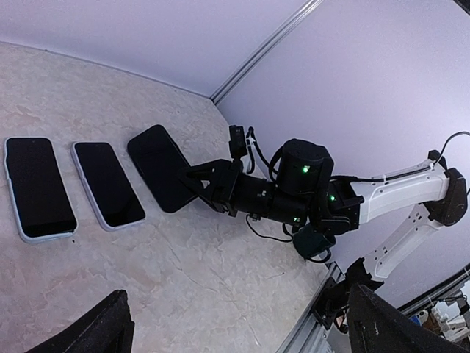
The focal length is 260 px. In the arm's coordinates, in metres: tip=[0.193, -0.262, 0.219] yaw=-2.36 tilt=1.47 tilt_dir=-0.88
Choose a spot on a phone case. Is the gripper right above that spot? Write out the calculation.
Phone case: at (40, 239)
Spot straight below the gripper: below the picture
Gap right in the picture ≈ -0.101 m
Gap up in the picture ≈ 0.094 m
Picture right, in the arm's axes = (cos(yaw), sin(yaw)) = (cos(-2.36), sin(-2.36)) = (-0.710, -0.704)
Picture up, in the arm's axes = (-sin(yaw), cos(yaw)) = (0.704, -0.710)
Move = gap right · picture right + gap up · picture up = -0.101 · (-0.710, -0.704) + 0.094 · (0.704, -0.710) = (0.138, 0.004) m
New position = tip + move = (0.193, -0.262) + (0.138, 0.004) = (0.331, -0.258) m
Distance to move = √(0.138² + 0.004²) = 0.138 m
Lined up (within 0.02 m)? 0.138 ≥ 0.02, so no
